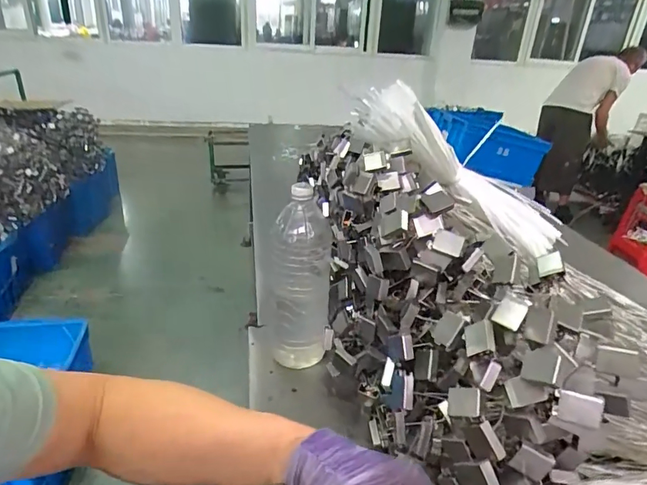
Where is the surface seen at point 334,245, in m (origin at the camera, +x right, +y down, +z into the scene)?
(0.019, 0.004, 0.749)

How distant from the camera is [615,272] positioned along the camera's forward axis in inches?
43.90

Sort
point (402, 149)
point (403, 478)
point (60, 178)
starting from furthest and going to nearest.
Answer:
point (60, 178) > point (402, 149) > point (403, 478)

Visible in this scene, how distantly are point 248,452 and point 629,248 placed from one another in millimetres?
2648

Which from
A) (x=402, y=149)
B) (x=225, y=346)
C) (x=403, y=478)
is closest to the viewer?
(x=403, y=478)

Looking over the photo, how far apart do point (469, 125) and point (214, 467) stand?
6.992 feet

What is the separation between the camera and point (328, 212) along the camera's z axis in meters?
0.848

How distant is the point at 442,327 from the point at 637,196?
252.7cm

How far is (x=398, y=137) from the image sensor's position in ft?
2.199

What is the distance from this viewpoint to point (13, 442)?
29.4 cm

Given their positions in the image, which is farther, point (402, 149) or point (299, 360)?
point (299, 360)

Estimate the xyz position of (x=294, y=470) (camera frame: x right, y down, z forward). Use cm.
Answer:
(-2.2, 16.9, 33.3)

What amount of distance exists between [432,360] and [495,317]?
81mm

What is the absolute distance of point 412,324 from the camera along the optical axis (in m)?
0.492

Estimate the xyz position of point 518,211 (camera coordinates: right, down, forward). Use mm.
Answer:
(329, -53, 756)

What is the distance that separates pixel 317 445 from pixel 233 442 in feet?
0.240

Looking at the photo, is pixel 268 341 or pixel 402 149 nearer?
pixel 402 149

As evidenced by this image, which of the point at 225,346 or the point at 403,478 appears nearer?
the point at 403,478

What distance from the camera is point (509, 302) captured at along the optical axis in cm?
43.3

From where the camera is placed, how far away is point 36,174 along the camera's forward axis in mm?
2170

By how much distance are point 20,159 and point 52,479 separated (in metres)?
1.586

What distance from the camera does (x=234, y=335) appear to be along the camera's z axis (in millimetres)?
1991

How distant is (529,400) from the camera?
1.293 feet
